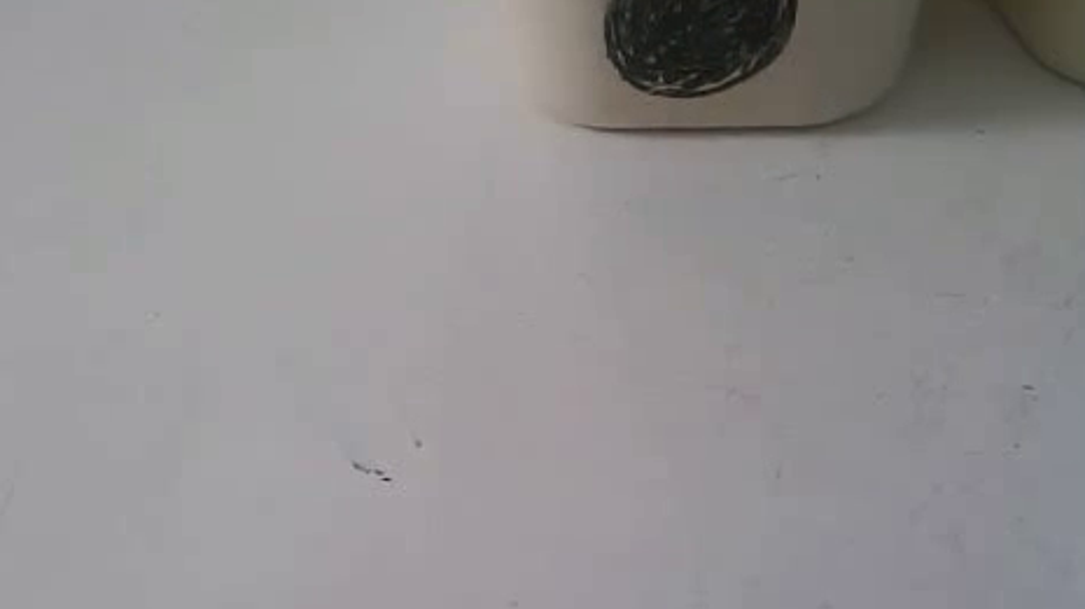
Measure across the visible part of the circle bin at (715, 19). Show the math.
Physical span ~ 15.1 cm
Edges: (509, 14), (915, 14)
Span in pixels = 915 - 509 = 406 px
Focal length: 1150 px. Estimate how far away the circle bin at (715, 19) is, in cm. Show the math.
Depth = focal length * physical span / span in pixels = 1150 * 15.1 / 406 = 42.8 cm
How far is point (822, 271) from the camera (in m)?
0.388
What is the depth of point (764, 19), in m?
0.414
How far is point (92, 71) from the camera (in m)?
0.536
